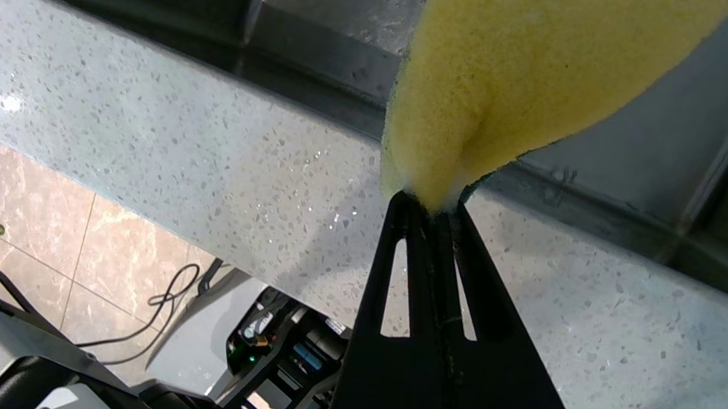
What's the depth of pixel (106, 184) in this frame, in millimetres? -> about 284 millimetres
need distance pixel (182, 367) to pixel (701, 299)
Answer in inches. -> about 42.3 inches
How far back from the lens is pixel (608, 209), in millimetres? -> about 389 millimetres
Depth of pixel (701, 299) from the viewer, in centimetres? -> about 19.5 centimetres
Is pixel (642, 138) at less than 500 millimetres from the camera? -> yep
